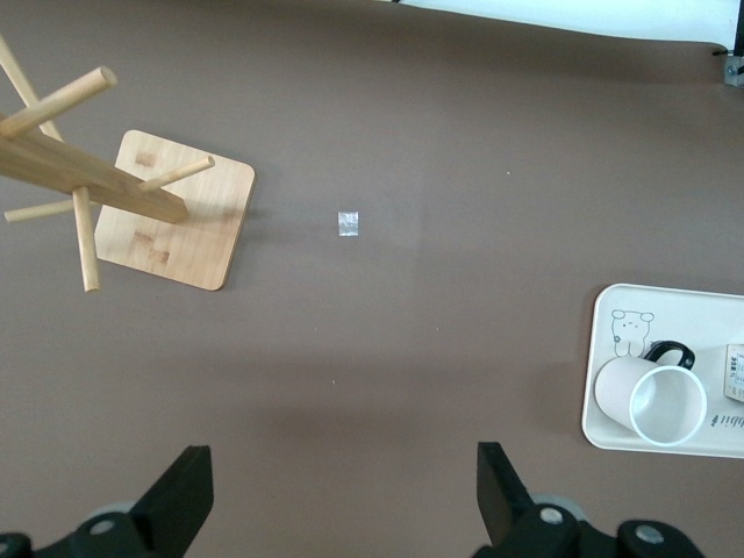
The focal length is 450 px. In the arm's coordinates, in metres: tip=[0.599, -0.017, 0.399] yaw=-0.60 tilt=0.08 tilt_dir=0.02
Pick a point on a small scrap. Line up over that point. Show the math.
Small scrap: pixel (348, 223)
Spot straight below the gripper: (346, 321)
Error right in the picture ≈ 0.005 m
Error up in the picture ≈ 0.122 m
Picture right, in the arm's axes = (cos(yaw), sin(yaw)) = (cos(-0.60), sin(-0.60)) = (0.825, -0.565)
Picture up, in the arm's axes = (-sin(yaw), cos(yaw)) = (0.565, 0.825)
Move = error right × picture right + error up × picture up = 0.005 × (0.825, -0.565) + 0.122 × (0.565, 0.825) = (0.073, 0.098) m
New position = tip + move = (0.599, -0.017) + (0.073, 0.098) = (0.672, 0.081) m
Length of the move = √(0.073² + 0.098²) = 0.122 m
Lined up before moving (within 0.02 m)? 0.122 ≥ 0.02, so no
